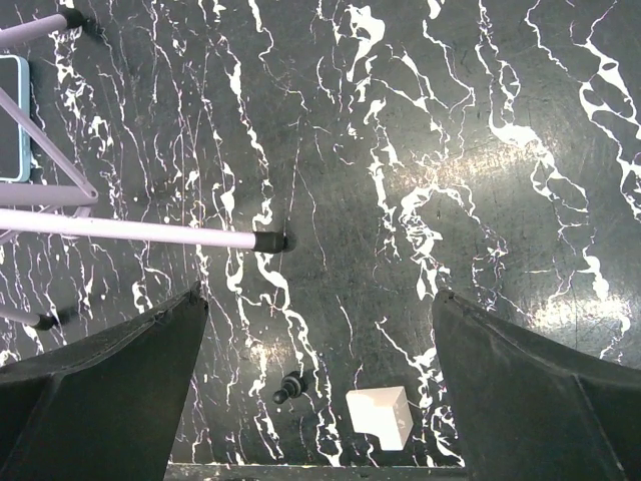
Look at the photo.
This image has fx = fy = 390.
* **sensor-to-point at (x=306, y=462) distance (inches):** 14.0
* **estimated depth of the point at (x=220, y=255) (inches):** 14.8
* **the point at (x=581, y=30) depth value (inches):** 9.7
* **camera proximity the point at (x=176, y=261) vs the point at (x=300, y=260):** point at (x=300, y=260)
* **the point at (x=198, y=125) ↔ the point at (x=300, y=260) distance (inches):** 6.5
* **distance camera to the point at (x=179, y=312) (inches):** 4.8
* **the point at (x=581, y=30) to the point at (x=306, y=462) straight line (inches):** 15.5
